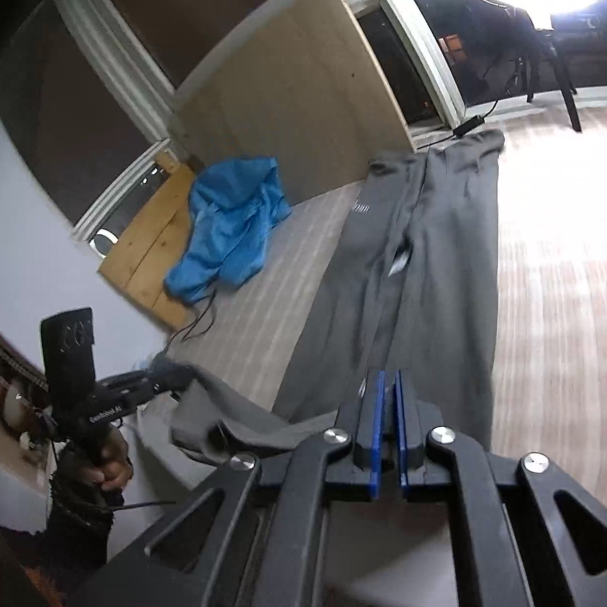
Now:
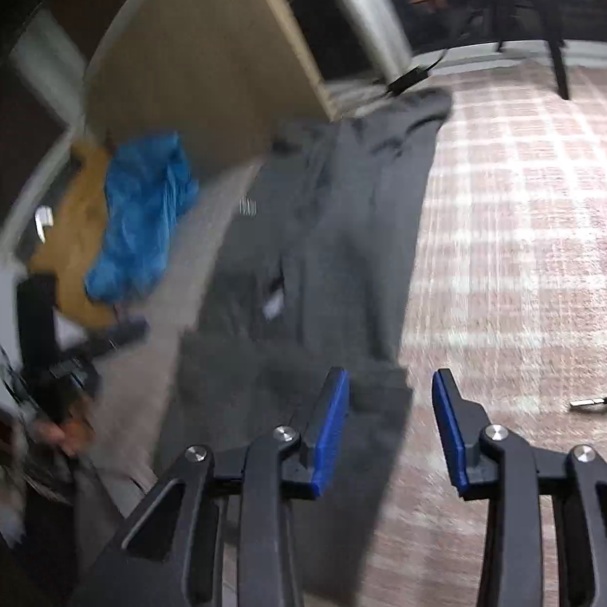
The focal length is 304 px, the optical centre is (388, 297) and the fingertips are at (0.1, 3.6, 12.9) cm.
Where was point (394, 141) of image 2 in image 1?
[473, 163]
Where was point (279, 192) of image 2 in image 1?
[387, 197]
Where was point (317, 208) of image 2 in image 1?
[426, 203]
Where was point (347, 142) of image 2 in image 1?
[436, 164]
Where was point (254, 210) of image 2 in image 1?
[367, 208]
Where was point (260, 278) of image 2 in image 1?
[387, 247]
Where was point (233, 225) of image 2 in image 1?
[349, 218]
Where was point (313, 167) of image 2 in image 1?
[414, 180]
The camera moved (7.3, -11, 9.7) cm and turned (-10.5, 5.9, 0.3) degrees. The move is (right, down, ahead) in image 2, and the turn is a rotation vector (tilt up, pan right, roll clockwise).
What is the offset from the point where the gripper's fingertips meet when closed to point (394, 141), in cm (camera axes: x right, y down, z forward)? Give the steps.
Match in image 1: (473, 163)
Lens distortion: too large to triangulate
Depth ≈ 27.6 cm
Right of the camera ≈ 0.6 cm
Down from the camera ≈ -15.6 cm
Offset = (right, down, depth) − fingertips = (0.6, -15.6, 27.6) − (0.1, 3.6, 12.9) = (0.5, -19.2, 14.7) cm
Would the fingertips close on that exact spot? no
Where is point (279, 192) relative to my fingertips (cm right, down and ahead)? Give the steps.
Match in image 1: (387, 197)
Lens distortion: too large to triangulate
Depth ≈ 29.6 cm
Right of the camera ≈ -11.6 cm
Down from the camera ≈ -11.1 cm
Offset = (right, down, depth) − fingertips = (-11.6, -11.1, 29.6) − (0.1, 3.6, 12.9) = (-11.7, -14.7, 16.7) cm
Would the fingertips close on that exact spot? no
